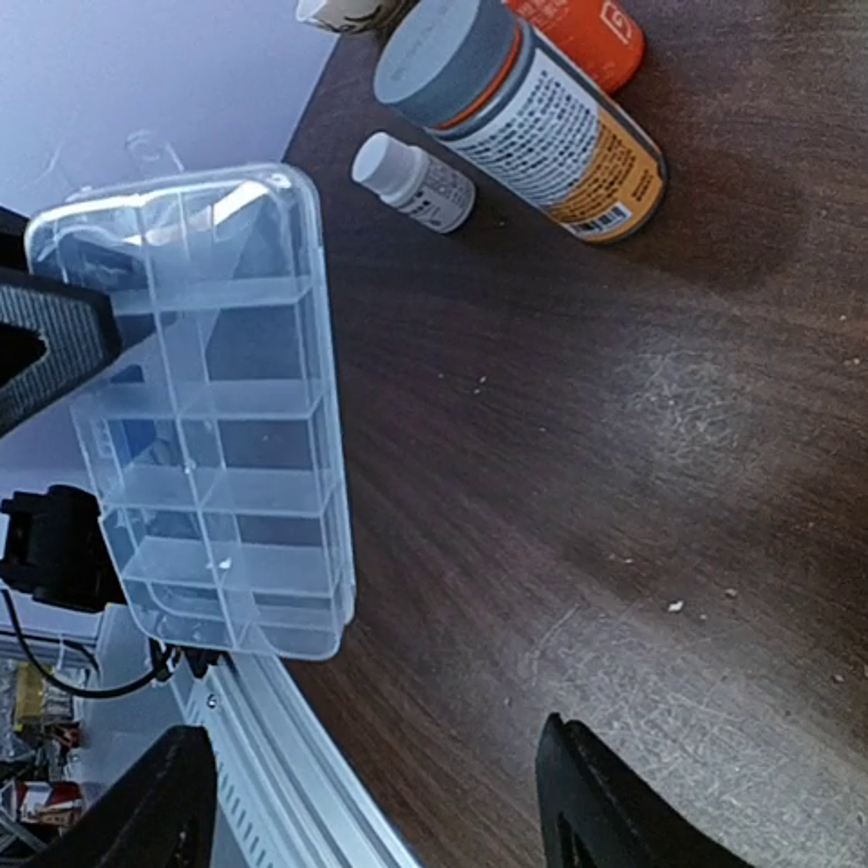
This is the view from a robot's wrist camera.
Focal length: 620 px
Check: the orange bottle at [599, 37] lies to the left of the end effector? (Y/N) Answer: N
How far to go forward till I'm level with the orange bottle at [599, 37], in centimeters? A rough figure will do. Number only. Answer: 20
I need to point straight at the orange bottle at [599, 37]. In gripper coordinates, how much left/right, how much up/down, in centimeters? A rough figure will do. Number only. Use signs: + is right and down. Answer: 10, -16
